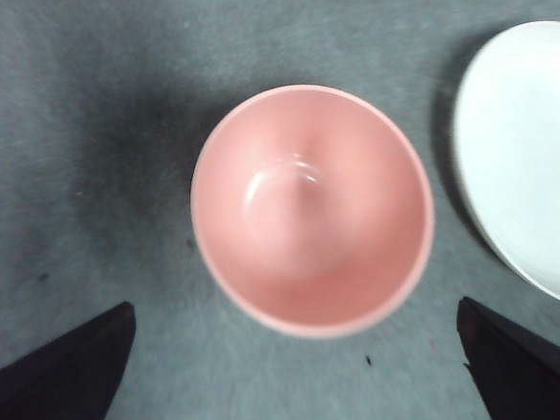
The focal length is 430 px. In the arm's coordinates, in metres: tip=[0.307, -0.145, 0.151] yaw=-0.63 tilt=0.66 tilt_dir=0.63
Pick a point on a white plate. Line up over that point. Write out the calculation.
White plate: at (526, 106)
Where the gripper would land: (262, 317)
Gap right in the picture ≈ 0.197 m
Gap up in the picture ≈ 0.149 m
Picture right, in the arm's axes = (cos(yaw), sin(yaw)) = (cos(-0.63), sin(-0.63)) = (0.808, -0.589)
Picture up, in the arm's axes = (-sin(yaw), cos(yaw)) = (0.589, 0.808)
Move = gap right × picture right + gap up × picture up = 0.197 × (0.808, -0.589) + 0.149 × (0.589, 0.808) = (0.247, 0.004) m
Goal = tip + move = (0.307, -0.145) + (0.247, 0.004) = (0.554, -0.141) m
Length of the move = √(0.247² + 0.004²) = 0.247 m
Lined up already (within 0.02 m)? 0.247 ≥ 0.02, so no
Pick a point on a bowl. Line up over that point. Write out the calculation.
Bowl: at (313, 209)
Where the gripper would land: (262, 317)
Gap right in the picture ≈ 0.037 m
Gap up in the picture ≈ 0.064 m
Picture right, in the arm's axes = (cos(yaw), sin(yaw)) = (cos(-0.63), sin(-0.63)) = (0.808, -0.589)
Picture up, in the arm's axes = (-sin(yaw), cos(yaw)) = (0.589, 0.808)
Move = gap right × picture right + gap up × picture up = 0.037 × (0.808, -0.589) + 0.064 × (0.589, 0.808) = (0.068, 0.030) m
Goal = tip + move = (0.307, -0.145) + (0.068, 0.030) = (0.375, -0.115) m
Length of the move = √(0.068² + 0.030²) = 0.074 m
Lined up already (within 0.02 m)? 0.074 ≥ 0.02, so no
